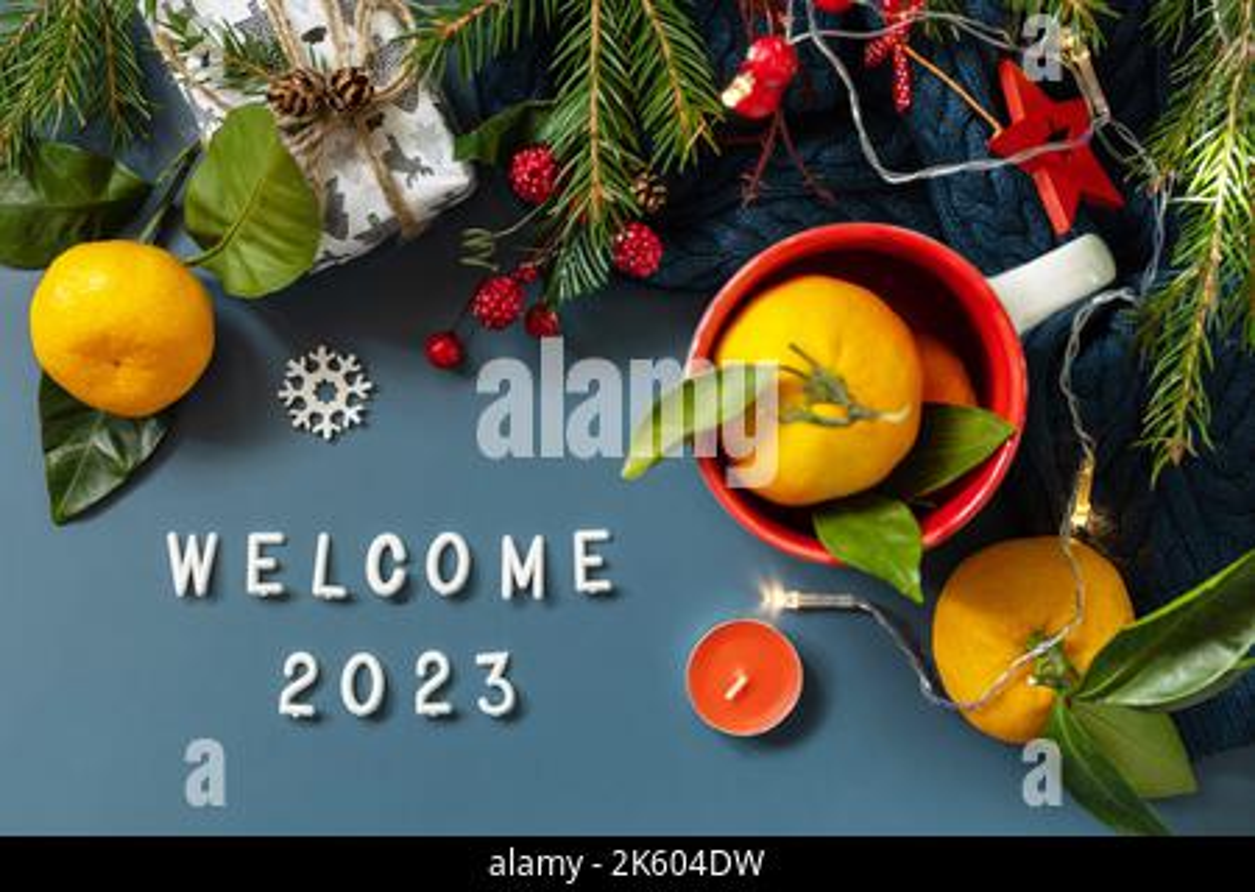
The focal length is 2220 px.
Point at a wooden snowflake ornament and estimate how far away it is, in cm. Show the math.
Position in the image: (324, 391)
Edge pixels: (299, 358), (350, 427)
Size in the image = √((350 − 299)² + (427 − 358)²) = 86 px
Actual size ≈ 2.8 cm
Depth = focal length × actual size ÷ size in the image = 2220 × 2.8 ÷ 86 = 72.3 cm
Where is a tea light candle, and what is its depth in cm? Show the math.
Position in the image: (743, 678)
Edge pixels: (726, 731), (759, 620)
Size in the image = √((759 − 726)² + (731 − 620)²) = 116 px
Actual size ≈ 3.7 cm
Depth = focal length × actual size ÷ size in the image = 2220 × 3.7 ÷ 116 = 70.8 cm
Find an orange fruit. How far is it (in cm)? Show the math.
Position in the image: (846, 380)
Edge pixels: (818, 277), (838, 497)
Size in the image = √((838 − 818)² + (497 − 277)²) = 221 px
Actual size ≈ 6.1 cm
Depth = focal length × actual size ÷ size in the image = 2220 × 6.1 ÷ 221 = 61.3 cm
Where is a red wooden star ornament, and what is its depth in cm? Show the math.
Position in the image: (1052, 165)
Edge pixels: (1002, 62), (1097, 204)
Size in the image = √((1097 − 1002)² + (204 − 62)²) = 171 px
Actual size ≈ 5.1 cm
Depth = focal length × actual size ÷ size in the image = 2220 × 5.1 ÷ 171 = 66.2 cm
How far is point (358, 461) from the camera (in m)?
0.715
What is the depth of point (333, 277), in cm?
71.0
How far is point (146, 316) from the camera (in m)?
0.664
